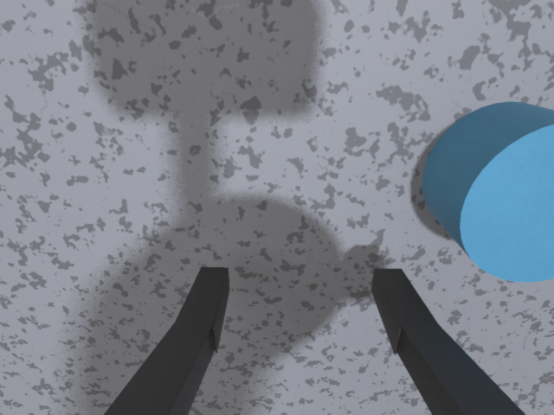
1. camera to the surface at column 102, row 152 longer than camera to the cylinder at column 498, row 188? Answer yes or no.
yes
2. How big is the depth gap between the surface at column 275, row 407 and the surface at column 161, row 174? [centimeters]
5.0
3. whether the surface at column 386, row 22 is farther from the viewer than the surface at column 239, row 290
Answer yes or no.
no
